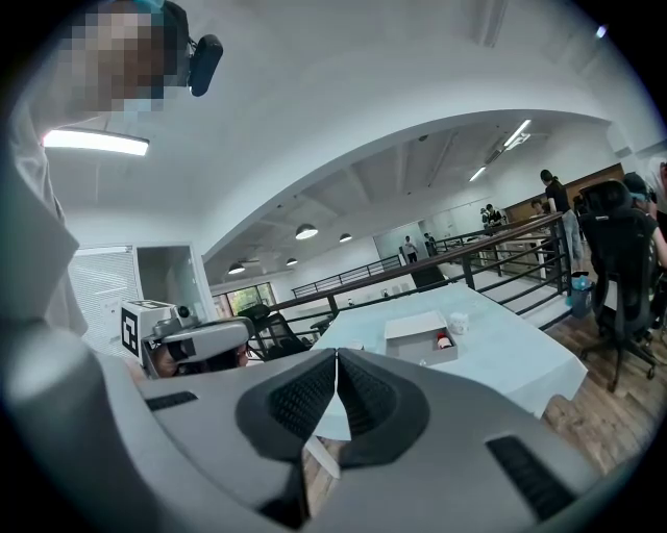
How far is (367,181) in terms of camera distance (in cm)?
484.9

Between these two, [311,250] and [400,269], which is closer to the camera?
[400,269]

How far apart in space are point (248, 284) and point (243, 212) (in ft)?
15.91

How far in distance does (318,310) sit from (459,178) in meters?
8.52

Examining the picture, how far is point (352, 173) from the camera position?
406.2 cm

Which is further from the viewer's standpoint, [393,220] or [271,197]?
[393,220]

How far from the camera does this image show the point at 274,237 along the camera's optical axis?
6.05m

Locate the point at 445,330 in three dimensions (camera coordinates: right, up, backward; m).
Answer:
(0.429, -0.239, -0.515)

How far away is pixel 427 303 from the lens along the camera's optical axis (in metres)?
0.93

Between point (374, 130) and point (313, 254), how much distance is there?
6496 mm

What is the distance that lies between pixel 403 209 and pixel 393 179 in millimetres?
1826

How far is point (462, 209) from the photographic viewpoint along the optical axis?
221.03 inches

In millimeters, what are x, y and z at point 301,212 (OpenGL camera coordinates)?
(-1162, 1964, -5253)

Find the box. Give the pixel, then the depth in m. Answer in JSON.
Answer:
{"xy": [418, 343], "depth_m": 0.570}

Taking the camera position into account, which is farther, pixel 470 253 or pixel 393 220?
pixel 393 220

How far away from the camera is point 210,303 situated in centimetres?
216.7

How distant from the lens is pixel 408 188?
600.1 centimetres

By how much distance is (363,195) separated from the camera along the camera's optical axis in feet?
18.42
